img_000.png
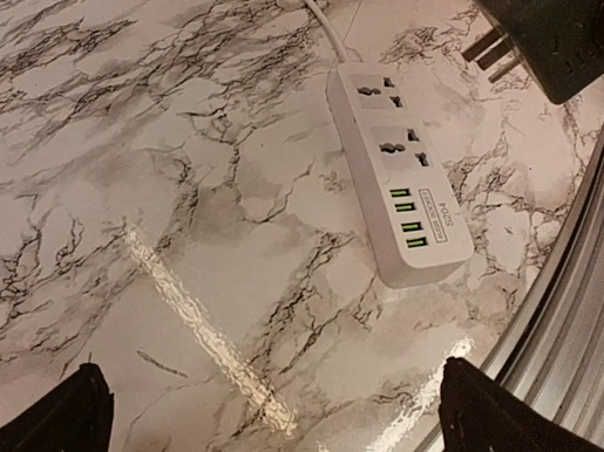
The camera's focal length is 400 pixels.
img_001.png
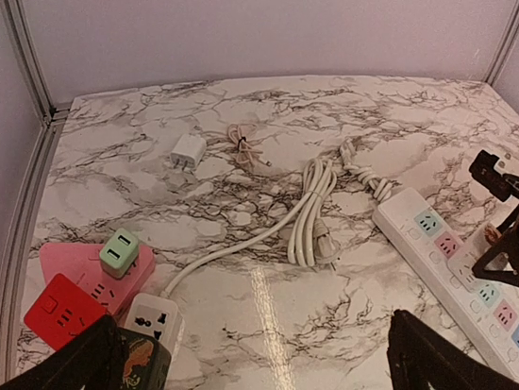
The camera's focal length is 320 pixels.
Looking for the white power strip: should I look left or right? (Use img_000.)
right
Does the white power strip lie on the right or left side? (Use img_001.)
right
